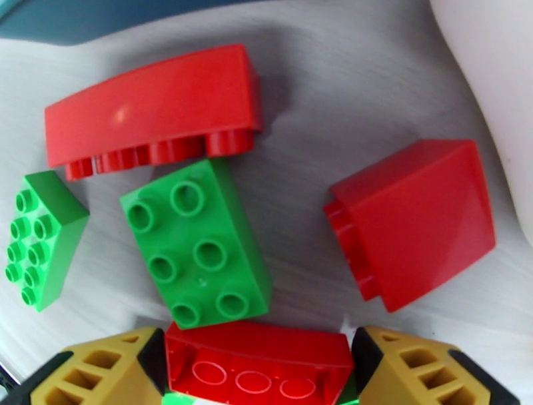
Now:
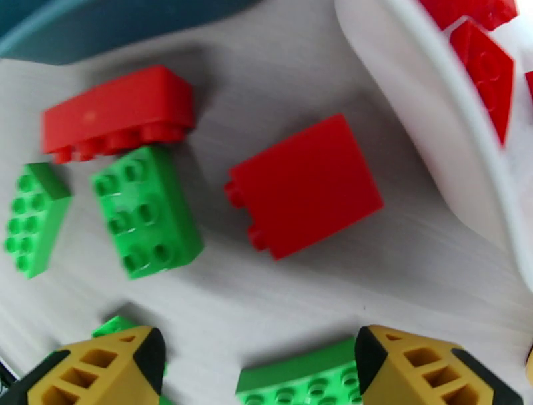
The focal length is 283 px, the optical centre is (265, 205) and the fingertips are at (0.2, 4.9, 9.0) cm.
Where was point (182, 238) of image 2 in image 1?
[260, 284]
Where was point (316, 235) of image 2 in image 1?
[437, 280]
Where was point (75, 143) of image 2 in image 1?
[98, 154]
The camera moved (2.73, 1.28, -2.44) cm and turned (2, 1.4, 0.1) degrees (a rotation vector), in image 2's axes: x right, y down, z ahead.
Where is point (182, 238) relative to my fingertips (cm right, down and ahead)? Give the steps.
Same point in image 1: (260, 284)
Lens distortion: small
Without the rotation = (260, 284) rotated by (-2, -1.4, -0.1) degrees = (253, 295)
Shift in x = 253 - 182 = 71 px
Pixels from centre = 253 - 265 = -12 px
Depth = (focal length * move right - pixels from centre * move ahead) / shift = (283 * 2.73 - (-12) * (-2.44)) / 71 = (772.59 - 29.28) / 71 = 743.31 / 71 = 10.5 cm
Right of the camera = (x - centre x) * depth / focal length = (182 - 265) * 10.5 / 283 = -3.1 cm
Down from the camera = (y - centre y) * depth / focal length = (238 - 205) * 10.5 / 283 = 1.2 cm
Offset = (right, down, depth) - fingertips = (-3.1, 1.2, 10.5) - (0.2, 4.9, 9.0) = (-3.3, -3.7, 1.5) cm
Between the fingers? no
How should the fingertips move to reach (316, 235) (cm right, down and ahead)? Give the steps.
Same point in image 1: (437, 280)
Lens distortion: too large to triangulate
Depth ≈ 8.3 cm
Right of the camera = (x - centre x) * depth / focal length = (316 - 265) * 8.3 / 283 = 1.5 cm
Down from the camera = (y - centre y) * depth / focal length = (235 - 205) * 8.3 / 283 = 0.9 cm
Offset = (right, down, depth) - fingertips = (1.5, 0.9, 8.3) - (0.2, 4.9, 9.0) = (1.3, -4.0, -0.7) cm
Between the fingers? no
